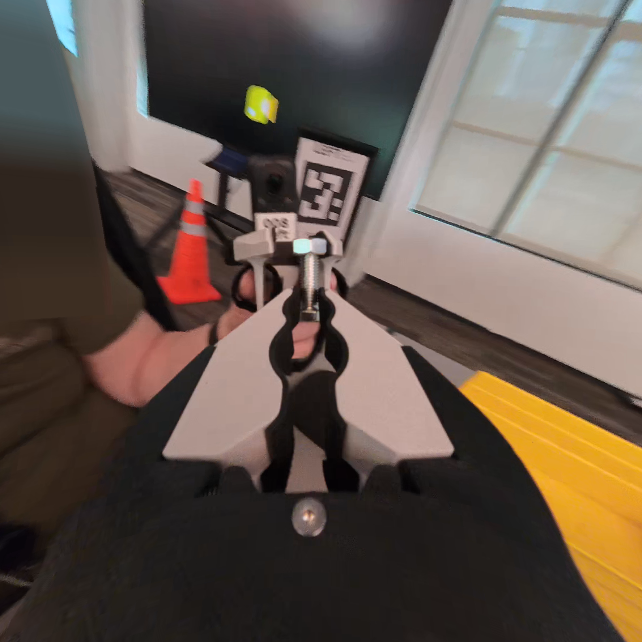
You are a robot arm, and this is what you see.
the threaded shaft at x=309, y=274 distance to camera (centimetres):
14.0
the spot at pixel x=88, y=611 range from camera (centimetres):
4.1
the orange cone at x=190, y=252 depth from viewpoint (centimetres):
169.8
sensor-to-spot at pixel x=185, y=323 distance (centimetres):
165.4
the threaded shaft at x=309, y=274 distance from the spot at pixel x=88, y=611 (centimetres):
12.0
